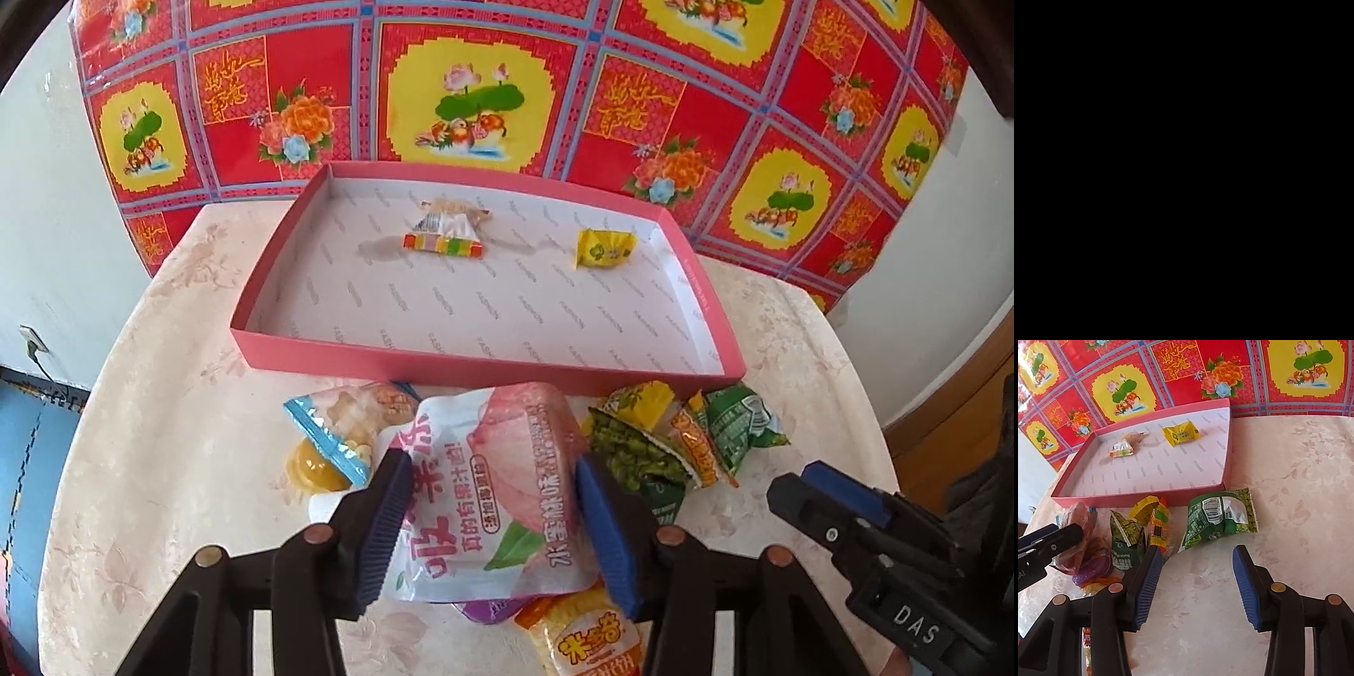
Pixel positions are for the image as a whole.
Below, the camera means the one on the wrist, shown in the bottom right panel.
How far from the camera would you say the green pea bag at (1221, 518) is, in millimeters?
The camera is 149 mm from the green pea bag at (1221, 518).
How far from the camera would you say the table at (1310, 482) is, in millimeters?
The camera is 169 mm from the table at (1310, 482).
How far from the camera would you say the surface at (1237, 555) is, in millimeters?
The camera is 104 mm from the surface at (1237, 555).
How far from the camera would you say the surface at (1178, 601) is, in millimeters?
The camera is 154 mm from the surface at (1178, 601).
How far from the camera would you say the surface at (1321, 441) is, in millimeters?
The camera is 190 mm from the surface at (1321, 441).
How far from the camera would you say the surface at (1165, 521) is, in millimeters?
The camera is 165 mm from the surface at (1165, 521).
